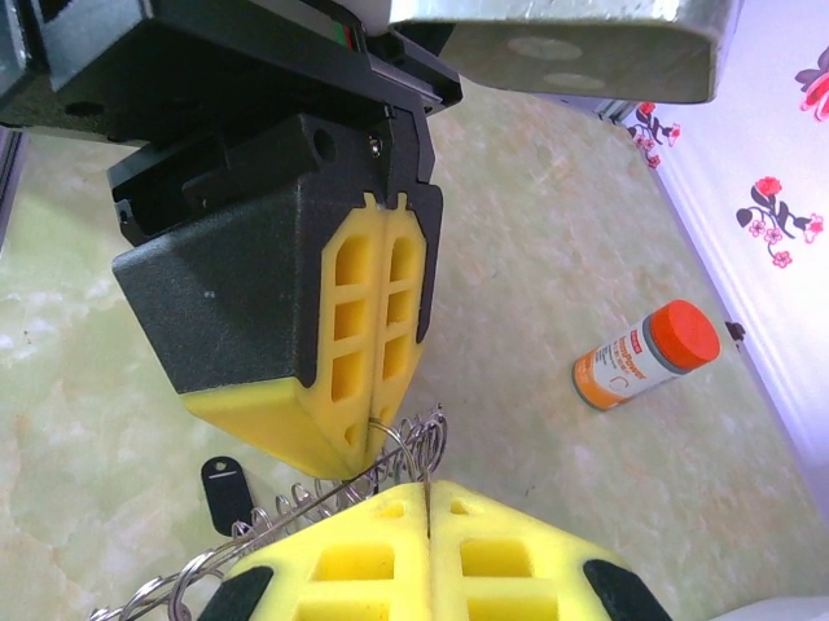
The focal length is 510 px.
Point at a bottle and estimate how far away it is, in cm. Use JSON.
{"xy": [675, 339], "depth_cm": 36.1}
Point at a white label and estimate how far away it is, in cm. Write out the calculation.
Pixel: (626, 368)
Edge pixels: (613, 340), (644, 389)
Span in the image = sqrt((644 - 613)^2 + (389 - 340)^2) = 58 px
Real span: about 4.5 cm
Distance = focal length * real span / span in the image = 510 * 4.5 / 58 = 39.6 cm
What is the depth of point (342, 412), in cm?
10.5
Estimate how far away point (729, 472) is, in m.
0.48
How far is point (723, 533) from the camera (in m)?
0.44
